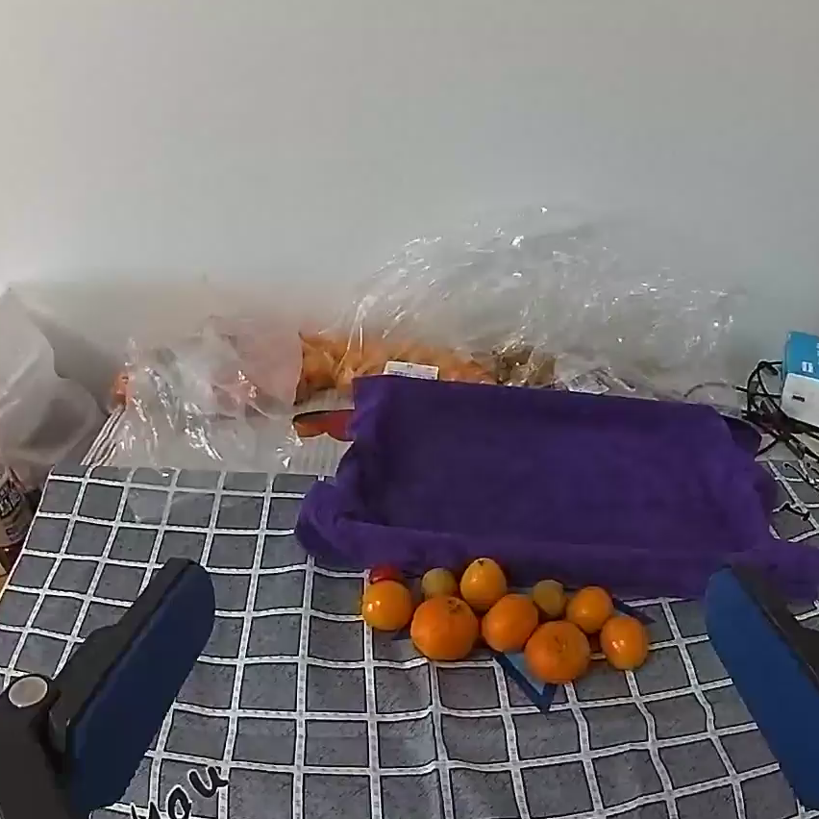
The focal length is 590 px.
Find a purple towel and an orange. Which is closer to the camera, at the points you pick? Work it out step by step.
Purple towel: pixel (632, 498), depth: about 48.6 cm
Orange: pixel (446, 628), depth: about 34.1 cm
Compare the depths: 34.1 < 48.6
Answer: orange
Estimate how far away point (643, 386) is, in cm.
59.6
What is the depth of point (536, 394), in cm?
56.4
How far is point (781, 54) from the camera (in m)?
0.54
